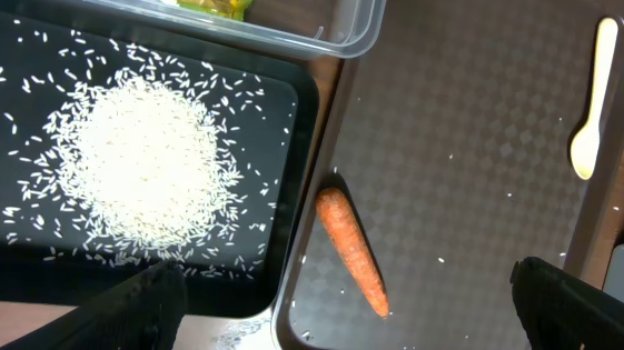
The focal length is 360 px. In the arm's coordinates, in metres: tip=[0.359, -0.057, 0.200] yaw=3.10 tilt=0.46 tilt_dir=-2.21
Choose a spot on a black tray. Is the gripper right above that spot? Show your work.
Black tray: pixel (28, 279)
Where the gripper would land: (276, 171)
Error right in the image: about -0.170 m
Error up in the image: about -0.070 m
Image right, in the arm's axes = (cos(yaw), sin(yaw)) = (cos(3.10), sin(3.10)) = (-0.999, 0.042)
Image up, in the arm's axes = (-sin(yaw), cos(yaw)) = (-0.042, -0.999)
Move = error right * image right + error up * image up = -0.170 * (-0.999, 0.042) + (-0.070) * (-0.042, -0.999) = (0.173, 0.063) m
Target = tip + move = (0.359, -0.057) + (0.173, 0.063) = (0.532, 0.006) m
Distance to move = sqrt(0.173^2 + 0.063^2) = 0.184 m
Lined up (within 0.02 m)? 0.184 >= 0.02, so no
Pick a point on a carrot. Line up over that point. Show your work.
Carrot: pixel (335, 211)
Where the gripper would land: (276, 171)
Error right in the image: about 0.045 m
Error up in the image: about -0.032 m
Image right, in the arm's axes = (cos(yaw), sin(yaw)) = (cos(3.10), sin(3.10)) = (-0.999, 0.042)
Image up, in the arm's axes = (-sin(yaw), cos(yaw)) = (-0.042, -0.999)
Move = error right * image right + error up * image up = 0.045 * (-0.999, 0.042) + (-0.032) * (-0.042, -0.999) = (-0.044, 0.034) m
Target = tip + move = (0.359, -0.057) + (-0.044, 0.034) = (0.315, -0.023) m
Distance to move = sqrt((-0.044)^2 + 0.034^2) = 0.056 m
Already lined up (within 0.02 m)? 0.056 >= 0.02, so no
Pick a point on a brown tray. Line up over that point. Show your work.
Brown tray: pixel (461, 101)
Where the gripper would land: (276, 171)
Error right in the image: about 0.165 m
Error up in the image: about 0.060 m
Image right, in the arm's axes = (cos(yaw), sin(yaw)) = (cos(3.10), sin(3.10)) = (-0.999, 0.042)
Image up, in the arm's axes = (-sin(yaw), cos(yaw)) = (-0.042, -0.999)
Move = error right * image right + error up * image up = 0.165 * (-0.999, 0.042) + 0.060 * (-0.042, -0.999) = (-0.167, -0.053) m
Target = tip + move = (0.359, -0.057) + (-0.167, -0.053) = (0.192, -0.110) m
Distance to move = sqrt((-0.167)^2 + (-0.053)^2) = 0.175 m
Already lined up (within 0.02 m)? 0.175 >= 0.02, so no
